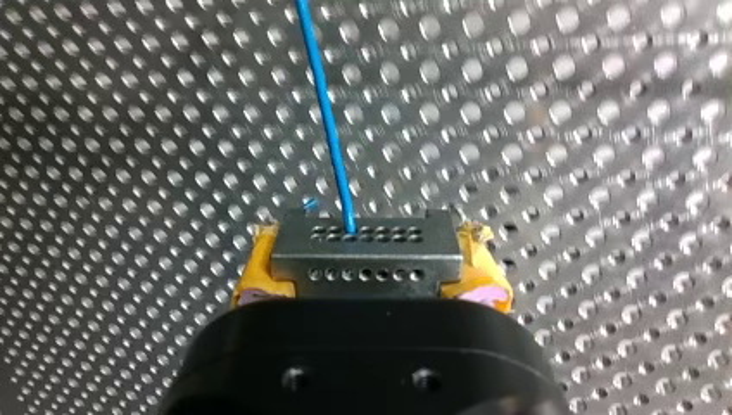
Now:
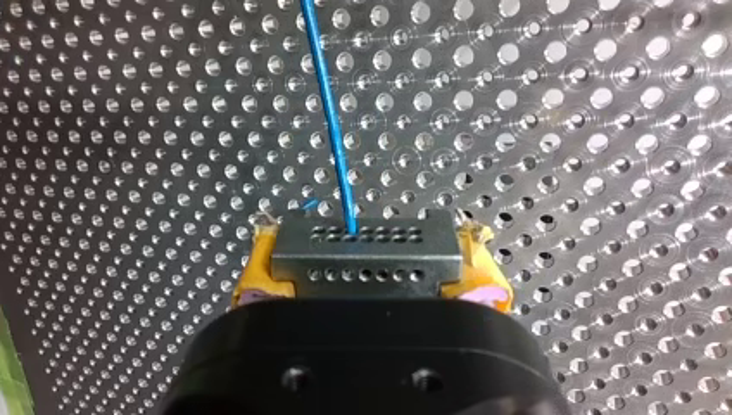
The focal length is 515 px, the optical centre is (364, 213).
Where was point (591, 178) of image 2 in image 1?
[594, 188]
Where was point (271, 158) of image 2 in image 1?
[271, 165]
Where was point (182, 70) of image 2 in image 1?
[185, 80]
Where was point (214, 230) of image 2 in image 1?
[211, 239]
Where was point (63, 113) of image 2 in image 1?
[59, 121]
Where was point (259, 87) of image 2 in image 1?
[263, 96]
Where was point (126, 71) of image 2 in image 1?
[128, 81]
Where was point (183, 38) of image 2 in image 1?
[186, 47]
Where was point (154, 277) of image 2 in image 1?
[148, 288]
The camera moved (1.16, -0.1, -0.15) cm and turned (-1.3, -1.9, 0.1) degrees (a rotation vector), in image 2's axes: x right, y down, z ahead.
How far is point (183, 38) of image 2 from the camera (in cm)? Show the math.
In image 1: (186, 47)
Lens distortion: small
With the camera's turn undone = (186, 47) rotated by (1.3, 1.9, -0.1) degrees = (203, 36)
Shift in x = 203 − 183 = 20 px
Pixels from centre = 203 − 364 = -161 px
Depth = (focal length × move right − pixels from centre × move ahead) ÷ shift = (515 × 1.16 − (-161) × (-0.15)) ÷ 20 = (597.4 − 24.15) ÷ 20 = 573.25 ÷ 20 = 28.7 cm
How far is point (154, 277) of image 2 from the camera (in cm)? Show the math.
In image 1: (148, 288)
Lens distortion: small
With the camera's turn undone = (148, 288) rotated by (1.3, 1.9, -0.1) degrees = (169, 276)
Shift in x = 169 − 154 = 15 px
Pixels from centre = 169 − 364 = -195 px
Depth = (focal length × move right − pixels from centre × move ahead) ÷ shift = (515 × 1.16 − (-195) × (-0.15)) ÷ 15 = (597.4 − 29.25) ÷ 15 = 568.15 ÷ 15 = 37.9 cm
